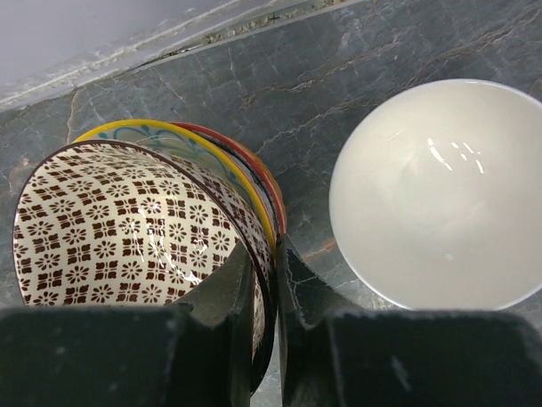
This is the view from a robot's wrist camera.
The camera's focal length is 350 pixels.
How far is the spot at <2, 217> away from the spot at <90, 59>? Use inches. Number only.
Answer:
6.4
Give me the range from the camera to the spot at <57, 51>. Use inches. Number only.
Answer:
8.9
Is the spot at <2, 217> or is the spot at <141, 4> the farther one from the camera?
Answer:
spot at <2, 217>
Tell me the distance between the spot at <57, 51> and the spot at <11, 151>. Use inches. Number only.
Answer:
4.4
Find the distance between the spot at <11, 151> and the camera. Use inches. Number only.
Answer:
11.2
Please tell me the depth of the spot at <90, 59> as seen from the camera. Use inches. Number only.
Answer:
9.6
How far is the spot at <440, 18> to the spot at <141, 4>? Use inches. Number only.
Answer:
7.2
